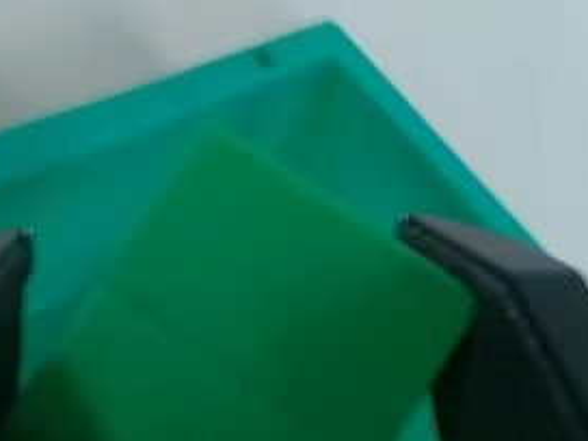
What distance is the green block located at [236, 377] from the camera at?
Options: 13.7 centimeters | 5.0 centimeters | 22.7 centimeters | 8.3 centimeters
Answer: 8.3 centimeters
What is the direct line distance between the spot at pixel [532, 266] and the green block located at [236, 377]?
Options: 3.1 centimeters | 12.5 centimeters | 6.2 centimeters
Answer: 3.1 centimeters
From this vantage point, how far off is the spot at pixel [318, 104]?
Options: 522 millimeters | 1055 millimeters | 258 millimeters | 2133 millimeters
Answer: 258 millimeters
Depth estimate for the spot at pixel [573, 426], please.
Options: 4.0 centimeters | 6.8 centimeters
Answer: 6.8 centimeters
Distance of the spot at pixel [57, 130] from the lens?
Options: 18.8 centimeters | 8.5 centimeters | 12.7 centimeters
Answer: 18.8 centimeters
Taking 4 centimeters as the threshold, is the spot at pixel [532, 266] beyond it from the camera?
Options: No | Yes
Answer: Yes
